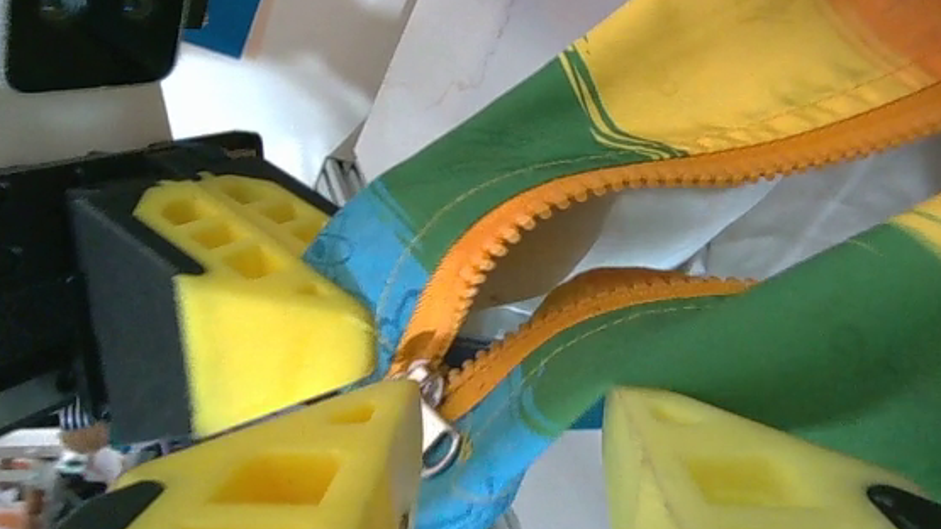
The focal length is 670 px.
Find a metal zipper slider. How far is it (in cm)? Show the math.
Pixel: (441, 441)
Edges: (421, 361), (445, 470)
Size in pixels = sqrt((445 - 421)^2 + (470 - 361)^2) = 112 px
Actual size ≈ 1.9 cm
Depth = focal length * actual size / size in pixels = 670 * 1.9 / 112 = 11.4 cm
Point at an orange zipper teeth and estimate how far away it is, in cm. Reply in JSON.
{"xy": [467, 255], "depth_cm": 12.0}
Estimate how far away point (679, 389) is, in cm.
8.6
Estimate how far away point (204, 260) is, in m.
0.138
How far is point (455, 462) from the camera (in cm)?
11.0
